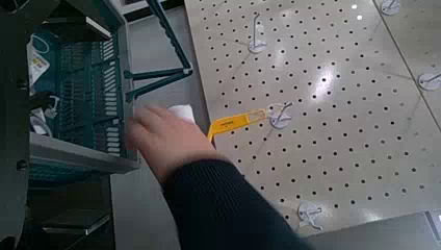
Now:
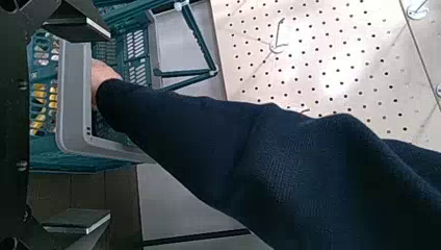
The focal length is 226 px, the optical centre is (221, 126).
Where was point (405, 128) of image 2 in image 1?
[392, 122]
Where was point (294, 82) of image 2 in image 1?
[275, 82]
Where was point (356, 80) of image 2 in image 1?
[338, 76]
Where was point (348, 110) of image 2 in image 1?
[333, 107]
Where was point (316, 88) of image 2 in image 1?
[298, 86]
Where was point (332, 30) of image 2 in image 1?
[310, 29]
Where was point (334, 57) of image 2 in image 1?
[314, 55]
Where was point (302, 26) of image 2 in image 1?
[279, 26]
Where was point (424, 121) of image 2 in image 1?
[411, 113]
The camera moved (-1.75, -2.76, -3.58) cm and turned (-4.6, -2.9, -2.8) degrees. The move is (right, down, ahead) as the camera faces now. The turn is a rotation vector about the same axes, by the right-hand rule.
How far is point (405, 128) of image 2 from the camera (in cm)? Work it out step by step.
Same point in image 1: (392, 122)
Lens distortion: small
Without the rotation = (392, 122) rotated by (4.6, 2.9, 2.8) degrees = (412, 112)
Disparity in y = 112 − 128 = -16 px
Pixels from centre = 112 − 126 = -14 px
Depth = (focal length × move down − pixels from centre × move ahead) ÷ disparity = (226 × (-2.76) − (-14) × (-3.58)) ÷ (-16) = (-623.76 − 50.12) ÷ (-16) = -673.88 ÷ (-16) = 42.1 cm
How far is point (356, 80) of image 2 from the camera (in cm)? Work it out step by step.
Same point in image 1: (338, 76)
Lens distortion: small
Without the rotation = (338, 76) rotated by (4.6, 2.9, 2.8) degrees = (358, 61)
Disparity in y = 61 − 80 = -19 px
Pixels from centre = 61 − 126 = -65 px
Depth = (focal length × move down − pixels from centre × move ahead) ÷ disparity = (226 × (-2.76) − (-65) × (-3.58)) ÷ (-19) = (-623.76 − 232.7) ÷ (-19) = -856.46 ÷ (-19) = 45.1 cm
